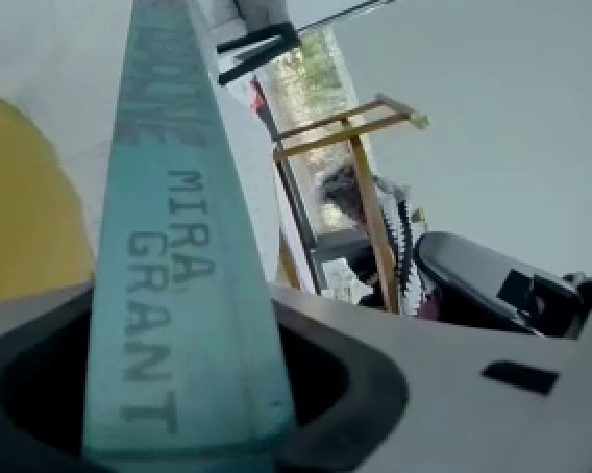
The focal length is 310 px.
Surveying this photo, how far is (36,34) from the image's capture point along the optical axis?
0.25 metres

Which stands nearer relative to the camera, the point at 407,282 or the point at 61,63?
the point at 61,63

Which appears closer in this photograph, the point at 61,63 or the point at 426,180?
the point at 61,63

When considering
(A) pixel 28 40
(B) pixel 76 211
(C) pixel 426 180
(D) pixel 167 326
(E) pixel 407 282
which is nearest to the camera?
(D) pixel 167 326

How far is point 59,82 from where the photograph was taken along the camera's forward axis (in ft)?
1.07

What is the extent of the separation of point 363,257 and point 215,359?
112.6cm

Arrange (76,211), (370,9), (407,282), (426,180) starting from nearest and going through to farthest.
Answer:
(76,211) → (407,282) → (370,9) → (426,180)

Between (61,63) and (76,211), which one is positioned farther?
(76,211)

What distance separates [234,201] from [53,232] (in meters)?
0.44

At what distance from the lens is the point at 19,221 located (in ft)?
1.04

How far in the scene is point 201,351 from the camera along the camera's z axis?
0.07m

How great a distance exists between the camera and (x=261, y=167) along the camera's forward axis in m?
0.61

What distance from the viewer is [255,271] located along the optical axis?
0.09 metres

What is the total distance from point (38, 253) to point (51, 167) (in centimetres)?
14.5

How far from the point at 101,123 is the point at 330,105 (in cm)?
97.3

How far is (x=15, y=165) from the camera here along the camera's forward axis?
30.9 cm

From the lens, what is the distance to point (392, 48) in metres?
1.01

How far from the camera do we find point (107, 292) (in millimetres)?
71

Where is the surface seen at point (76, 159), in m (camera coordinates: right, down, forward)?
(-0.359, -0.112, 0.426)

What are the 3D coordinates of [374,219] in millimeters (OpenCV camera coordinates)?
(177, -34, 770)

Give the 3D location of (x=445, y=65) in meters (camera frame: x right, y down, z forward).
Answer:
(0.570, -0.548, 1.051)

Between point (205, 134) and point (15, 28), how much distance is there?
0.39m

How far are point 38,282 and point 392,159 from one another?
1.21m
